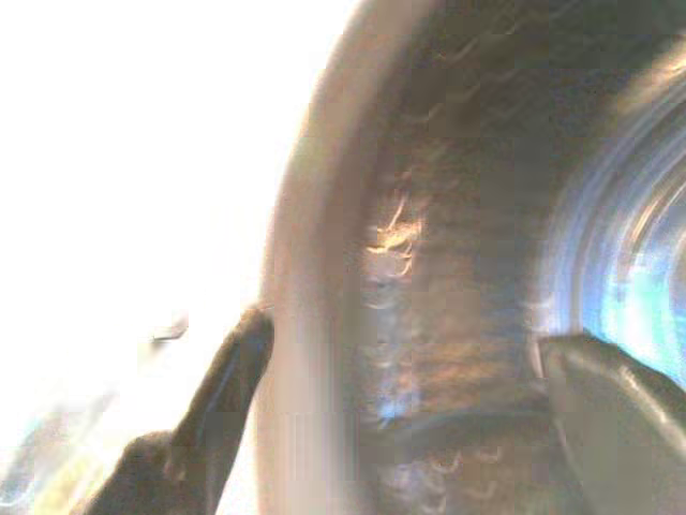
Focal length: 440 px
Q1. Point (571, 444) is how far from the camera? Measure in mm.
A1. Roughly 79 mm

Q2. Say how far point (661, 452) is from point (571, 444). Measure in mm.
A2. Roughly 15 mm

Q3. If I'm looking through this camera, how far away is point (661, 452)? Measure in mm.
A3. Roughly 66 mm

